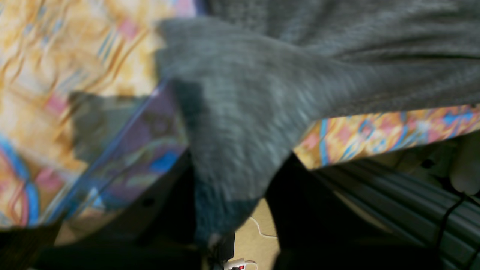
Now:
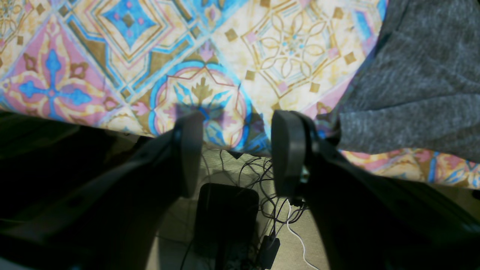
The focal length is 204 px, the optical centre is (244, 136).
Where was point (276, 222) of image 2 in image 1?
hidden
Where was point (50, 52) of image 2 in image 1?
out of view
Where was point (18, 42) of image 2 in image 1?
out of view
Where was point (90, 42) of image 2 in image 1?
out of view
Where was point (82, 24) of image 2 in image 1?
out of view
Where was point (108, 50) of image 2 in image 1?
out of view
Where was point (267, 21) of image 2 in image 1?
out of view
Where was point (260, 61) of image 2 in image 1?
out of view
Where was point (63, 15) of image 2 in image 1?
out of view
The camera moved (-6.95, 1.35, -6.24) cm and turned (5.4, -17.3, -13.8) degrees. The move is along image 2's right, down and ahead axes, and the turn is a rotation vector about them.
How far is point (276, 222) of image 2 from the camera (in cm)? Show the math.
Same point in image 1: hidden, so can't triangulate
Depth ≈ 110.1 cm
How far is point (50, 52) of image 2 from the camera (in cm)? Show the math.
Same point in image 1: out of view, so can't triangulate
Depth ≈ 16.4 cm
